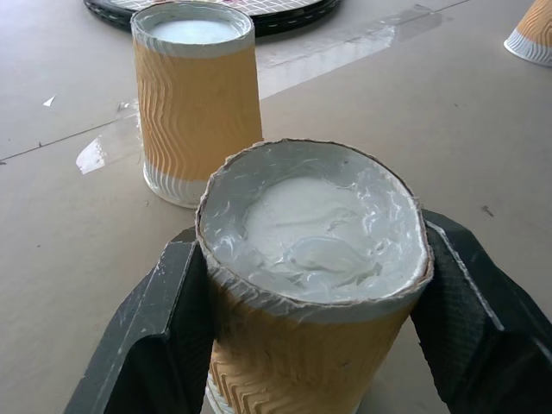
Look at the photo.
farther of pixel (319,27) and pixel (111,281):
Pixel (319,27).
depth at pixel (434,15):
43.5 cm.
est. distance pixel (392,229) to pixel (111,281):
12.1 cm.
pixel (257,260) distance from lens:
7.2 cm.
